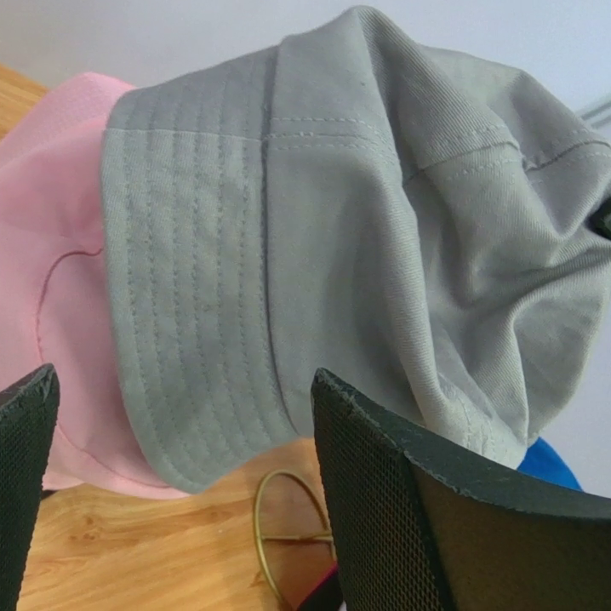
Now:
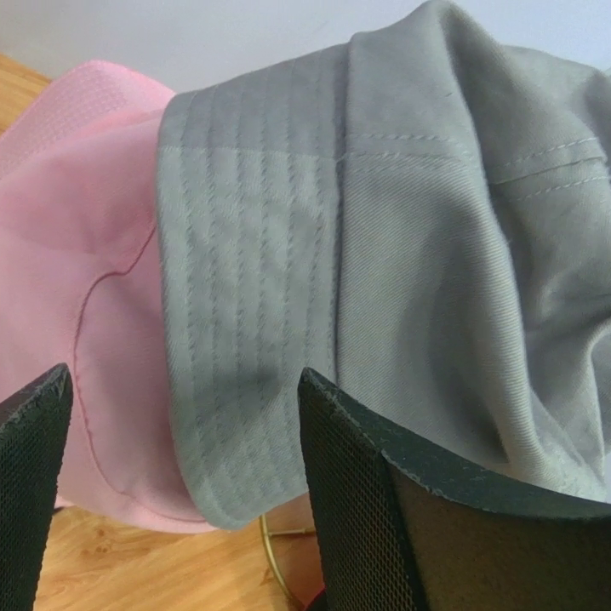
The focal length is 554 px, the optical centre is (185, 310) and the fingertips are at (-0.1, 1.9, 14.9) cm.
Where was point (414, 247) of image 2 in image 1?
[331, 215]
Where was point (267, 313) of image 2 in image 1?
[201, 275]
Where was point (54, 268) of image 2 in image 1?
[25, 249]
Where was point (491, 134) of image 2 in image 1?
[413, 122]
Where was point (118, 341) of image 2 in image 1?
[77, 305]
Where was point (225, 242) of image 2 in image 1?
[161, 209]
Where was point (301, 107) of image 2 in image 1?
[234, 97]
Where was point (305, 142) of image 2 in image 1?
[235, 125]
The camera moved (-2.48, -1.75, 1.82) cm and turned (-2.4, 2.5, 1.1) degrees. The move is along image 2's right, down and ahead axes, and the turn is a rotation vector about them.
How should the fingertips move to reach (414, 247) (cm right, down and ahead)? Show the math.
In image 1: (331, 215)
Lens distortion: small
Corrected for the turn = (331, 215) rotated by (2.4, -2.5, -1.1) degrees = (304, 189)
Parallax in x = 304 - 414 = -110 px
Pixels from centre = 304 - 185 = 119 px
Depth = (focal length * move right - pixels from centre * move ahead) / parallax = (554 * (-2.48) - 119 * 1.82) / (-110) = (-1373.92 - 216.58) / (-110) = -1590.5 / (-110) = 14.5 cm
Right of the camera = (x - centre x) * depth / focal length = (414 - 185) * 14.5 / 554 = 6.0 cm
Down from the camera = (y - centre y) * depth / focal length = (247 - 310) * 14.5 / 554 = -1.6 cm
From the fingertips = (right, down, depth) - fingertips = (6.0, -1.6, 14.5) - (-0.1, 1.9, 14.9) = (6.1, -3.5, -0.4) cm
Is that point where the fingertips would close? no
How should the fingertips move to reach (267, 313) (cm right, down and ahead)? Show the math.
In image 1: (201, 275)
Lens distortion: small
Corrected for the turn = (201, 275) rotated by (2.4, -2.5, -1.1) degrees = (176, 252)
Parallax in x = 176 - 267 = -91 px
Pixels from centre = 176 - 185 = -9 px
Depth = (focal length * move right - pixels from centre * move ahead) / parallax = (554 * (-2.48) - (-9) * 1.82) / (-91) = (-1373.92 - (-16.38)) / (-91) = -1357.54 / (-91) = 14.9 cm
Right of the camera = (x - centre x) * depth / focal length = (267 - 185) * 14.9 / 554 = 2.2 cm
Down from the camera = (y - centre y) * depth / focal length = (313 - 310) * 14.9 / 554 = 0.1 cm
From the fingertips = (right, down, depth) - fingertips = (2.2, 0.1, 14.9) - (-0.1, 1.9, 14.9) = (2.3, -1.8, 0.0) cm
Is that point where the fingertips would close? maybe
